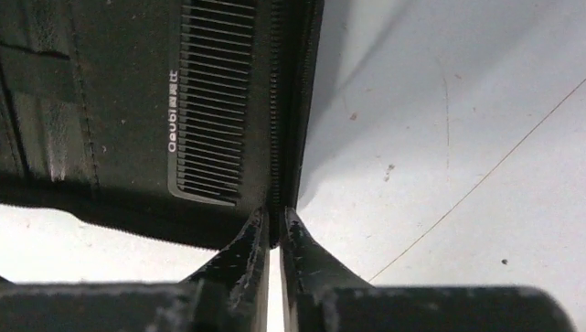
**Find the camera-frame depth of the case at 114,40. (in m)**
~0.134 m.

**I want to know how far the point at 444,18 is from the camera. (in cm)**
~12.7 cm.

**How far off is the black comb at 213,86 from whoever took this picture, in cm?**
~13.6 cm.

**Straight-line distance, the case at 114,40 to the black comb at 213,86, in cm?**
~3.8 cm.

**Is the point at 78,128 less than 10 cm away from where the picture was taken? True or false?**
False.

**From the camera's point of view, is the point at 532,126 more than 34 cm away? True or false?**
False.

